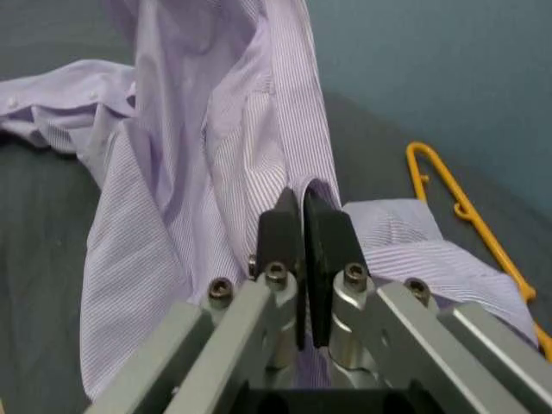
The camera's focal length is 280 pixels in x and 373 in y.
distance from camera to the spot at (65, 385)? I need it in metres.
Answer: 0.22
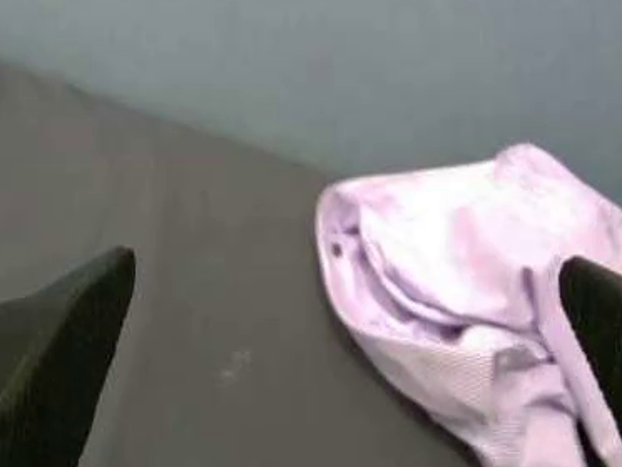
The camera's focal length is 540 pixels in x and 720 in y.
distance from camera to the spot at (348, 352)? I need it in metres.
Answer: 0.47
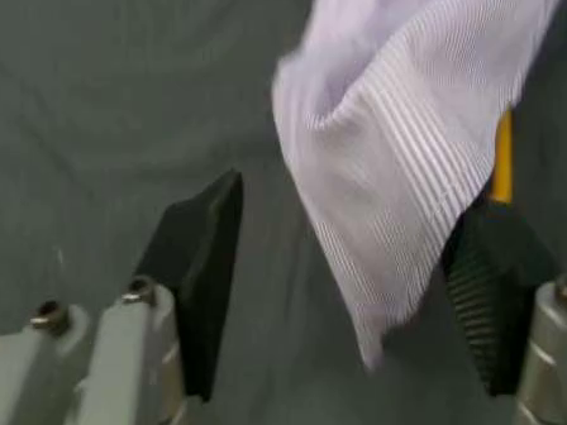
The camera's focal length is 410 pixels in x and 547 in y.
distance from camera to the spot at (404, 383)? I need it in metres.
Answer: 0.26
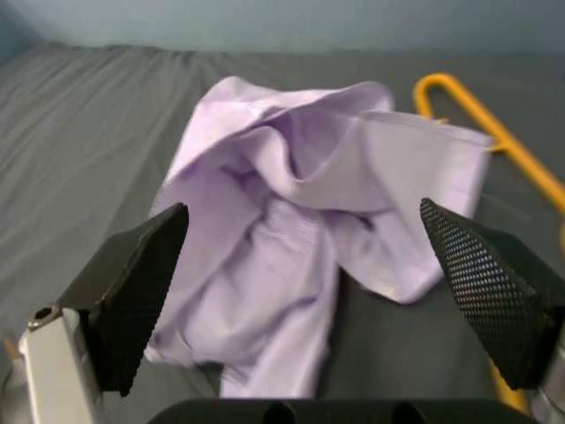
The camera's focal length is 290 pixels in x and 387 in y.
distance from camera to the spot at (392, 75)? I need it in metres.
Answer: 0.46
